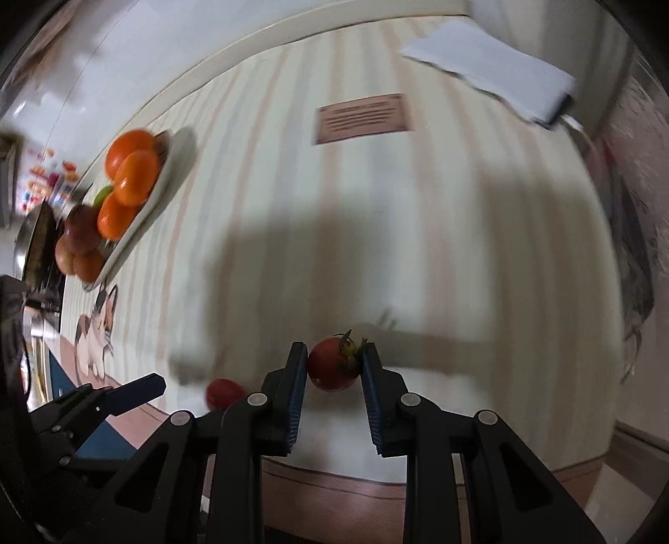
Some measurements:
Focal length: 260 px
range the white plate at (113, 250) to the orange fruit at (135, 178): 4.5 inches
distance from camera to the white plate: 9.6 inches
